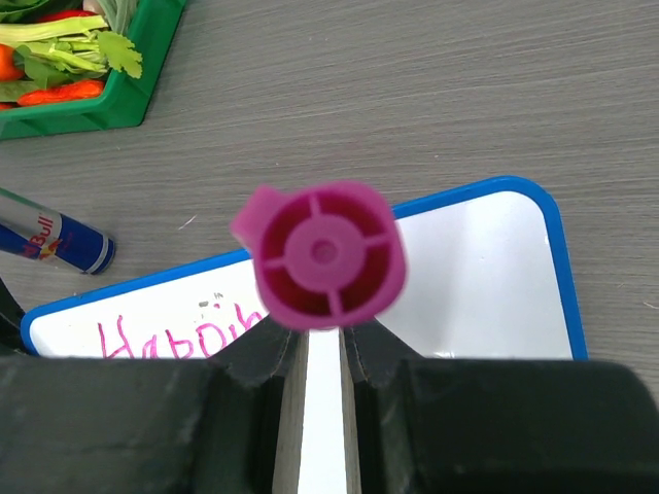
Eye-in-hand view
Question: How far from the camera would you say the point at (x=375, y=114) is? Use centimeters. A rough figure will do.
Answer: I'd say 37 centimeters.

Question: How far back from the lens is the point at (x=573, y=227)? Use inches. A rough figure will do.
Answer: Maybe 11 inches.

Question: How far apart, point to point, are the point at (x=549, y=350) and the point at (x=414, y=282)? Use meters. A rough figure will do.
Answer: They're about 0.06 meters apart.

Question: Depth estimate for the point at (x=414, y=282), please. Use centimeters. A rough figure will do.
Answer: I'd say 18 centimeters.

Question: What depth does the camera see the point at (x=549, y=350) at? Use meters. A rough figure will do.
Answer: The camera is 0.17 meters from the point at (x=549, y=350).

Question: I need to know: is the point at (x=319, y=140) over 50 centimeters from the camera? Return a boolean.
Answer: False

